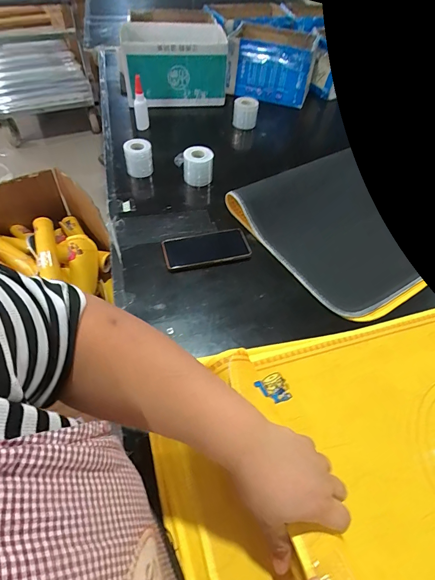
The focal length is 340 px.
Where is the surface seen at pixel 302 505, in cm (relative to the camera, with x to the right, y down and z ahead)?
(7.8, 19.7, 30.8)

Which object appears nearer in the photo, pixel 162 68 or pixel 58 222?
pixel 162 68

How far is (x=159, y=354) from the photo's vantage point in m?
0.30

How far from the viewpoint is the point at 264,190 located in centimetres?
71.5

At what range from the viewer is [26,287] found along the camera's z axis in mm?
272

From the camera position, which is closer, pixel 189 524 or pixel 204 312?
pixel 189 524

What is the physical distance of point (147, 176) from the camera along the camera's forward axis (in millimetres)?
815

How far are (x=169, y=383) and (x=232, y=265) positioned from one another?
0.39 meters

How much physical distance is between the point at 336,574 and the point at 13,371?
12.67 inches

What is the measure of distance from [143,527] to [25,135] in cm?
271.9

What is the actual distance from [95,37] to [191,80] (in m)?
0.68

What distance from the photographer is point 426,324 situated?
1.776ft

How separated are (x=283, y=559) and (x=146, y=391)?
0.21 m

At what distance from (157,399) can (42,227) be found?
109.6 cm

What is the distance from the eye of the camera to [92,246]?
3.472 ft

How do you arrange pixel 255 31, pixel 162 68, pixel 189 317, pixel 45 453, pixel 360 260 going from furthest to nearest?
pixel 255 31, pixel 162 68, pixel 360 260, pixel 189 317, pixel 45 453

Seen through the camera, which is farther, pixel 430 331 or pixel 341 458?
pixel 430 331

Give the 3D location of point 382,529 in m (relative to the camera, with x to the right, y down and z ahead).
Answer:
(0.185, 0.269, 0.379)

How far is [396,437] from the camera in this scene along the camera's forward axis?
0.44m

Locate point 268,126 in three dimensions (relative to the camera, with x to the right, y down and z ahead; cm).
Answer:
(17.3, -55.6, 114.5)

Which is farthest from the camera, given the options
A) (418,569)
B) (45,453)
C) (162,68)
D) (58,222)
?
(58,222)

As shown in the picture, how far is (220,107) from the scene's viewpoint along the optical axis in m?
1.05

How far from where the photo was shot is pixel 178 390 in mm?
297
